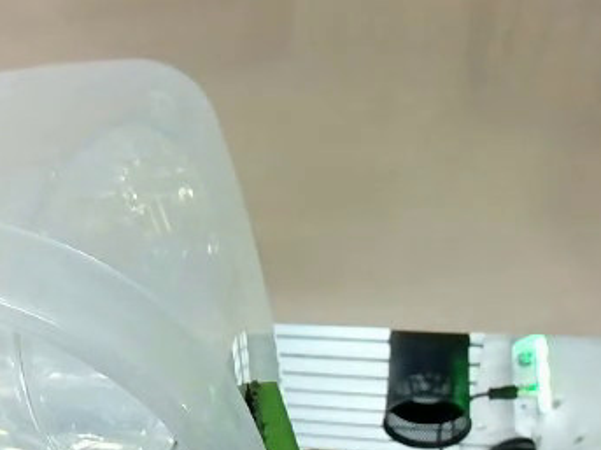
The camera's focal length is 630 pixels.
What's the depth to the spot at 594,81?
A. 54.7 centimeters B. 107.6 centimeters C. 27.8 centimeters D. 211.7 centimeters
C
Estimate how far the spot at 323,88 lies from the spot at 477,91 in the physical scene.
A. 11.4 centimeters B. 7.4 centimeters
B
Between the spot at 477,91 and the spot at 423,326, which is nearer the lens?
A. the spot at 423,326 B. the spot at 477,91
B
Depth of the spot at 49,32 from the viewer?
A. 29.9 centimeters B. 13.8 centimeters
A
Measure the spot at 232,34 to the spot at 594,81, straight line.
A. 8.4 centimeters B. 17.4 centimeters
B
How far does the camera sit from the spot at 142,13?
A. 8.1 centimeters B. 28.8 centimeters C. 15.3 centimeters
B
